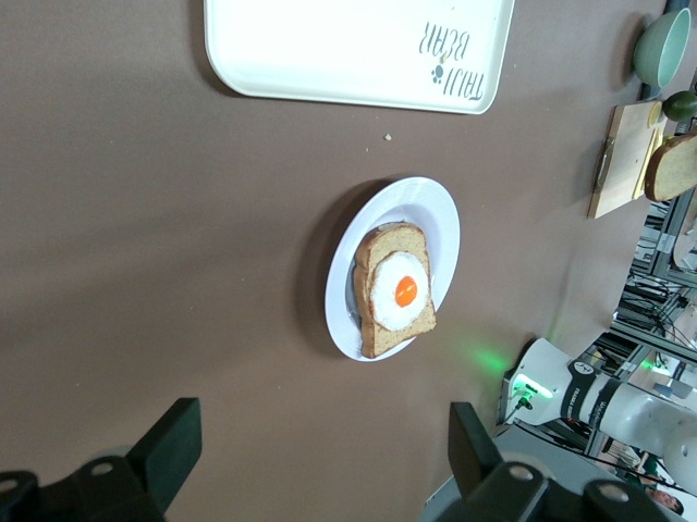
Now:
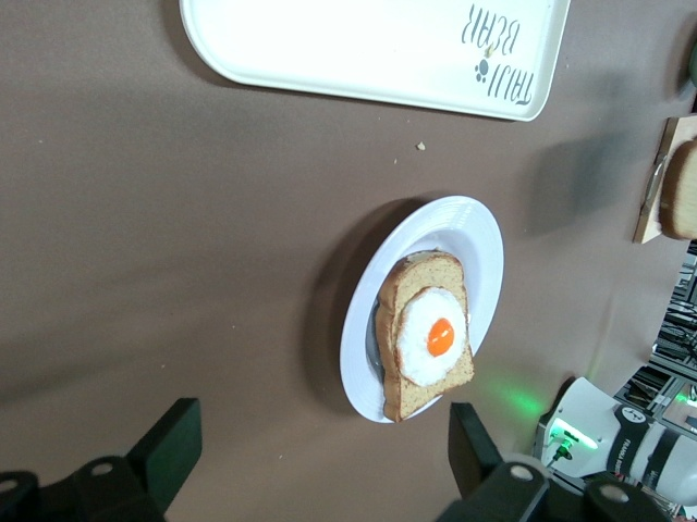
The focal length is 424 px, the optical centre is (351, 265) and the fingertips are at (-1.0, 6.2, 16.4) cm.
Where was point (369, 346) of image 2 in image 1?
[348, 298]
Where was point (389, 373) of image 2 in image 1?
[365, 320]
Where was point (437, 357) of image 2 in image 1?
[403, 307]
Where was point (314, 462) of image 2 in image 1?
[305, 392]
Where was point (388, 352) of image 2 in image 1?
[363, 303]
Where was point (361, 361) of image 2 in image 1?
[342, 310]
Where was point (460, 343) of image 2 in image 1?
[423, 297]
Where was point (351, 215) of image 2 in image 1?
[332, 193]
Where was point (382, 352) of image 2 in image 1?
[359, 303]
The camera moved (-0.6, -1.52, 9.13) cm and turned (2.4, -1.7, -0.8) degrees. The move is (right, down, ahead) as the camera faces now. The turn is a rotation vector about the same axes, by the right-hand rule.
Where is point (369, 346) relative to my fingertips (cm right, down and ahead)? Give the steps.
In image 1: (348, 298)
Lens distortion: small
With the camera's turn undone = (348, 298) rotated by (-2.4, 1.7, 0.8) degrees = (360, 316)
Shift in y = 316 - 346 = -30 px
Pixels from centre = 316 - 265 = 51 px
Depth = (focal length · move down - pixels from centre · move ahead) / shift = (424 · (-1.52) - 51 · 9.13) / (-30) = (-644.48 - 465.63) / (-30) = -1110.11 / (-30) = 37.0 cm
Right of the camera = (x - centre x) · depth / focal length = (369 - 351) · 37.0 / 424 = 1.6 cm
Down from the camera = (y - centre y) · depth / focal length = (346 - 265) · 37.0 / 424 = 7.1 cm
Offset = (right, down, depth) - fingertips = (1.6, 7.1, 37.0) - (-1.0, 6.2, 16.4) = (2.6, 0.9, 20.6) cm
Between the fingers? no
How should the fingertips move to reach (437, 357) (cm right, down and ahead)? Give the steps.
In image 1: (403, 307)
Lens distortion: small
With the camera's turn undone = (403, 307) rotated by (-2.4, 1.7, 0.8) degrees = (415, 326)
Shift in y = 326 - 357 = -31 px
Pixels from centre = 326 - 265 = 61 px
Depth = (focal length · move down - pixels from centre · move ahead) / shift = (424 · (-1.52) - 61 · 9.13) / (-31) = (-644.48 - 556.93) / (-31) = -1201.41 / (-31) = 38.8 cm
Right of the camera = (x - centre x) · depth / focal length = (437 - 351) · 38.8 / 424 = 7.9 cm
Down from the camera = (y - centre y) · depth / focal length = (357 - 265) · 38.8 / 424 = 8.4 cm
Offset = (right, down, depth) - fingertips = (7.9, 8.4, 38.8) - (-1.0, 6.2, 16.4) = (8.9, 2.2, 22.4) cm
Between the fingers? no
